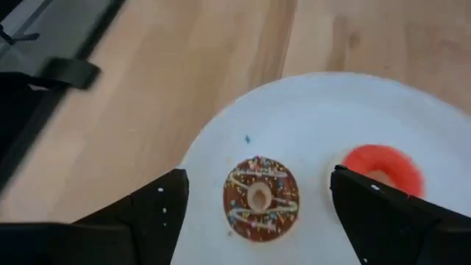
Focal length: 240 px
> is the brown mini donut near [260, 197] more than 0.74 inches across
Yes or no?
Yes.
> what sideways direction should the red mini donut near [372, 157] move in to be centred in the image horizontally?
left
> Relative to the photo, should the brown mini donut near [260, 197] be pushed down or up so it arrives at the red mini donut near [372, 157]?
up
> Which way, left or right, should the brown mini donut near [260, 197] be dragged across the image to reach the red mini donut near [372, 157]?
right
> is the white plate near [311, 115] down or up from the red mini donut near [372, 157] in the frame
up
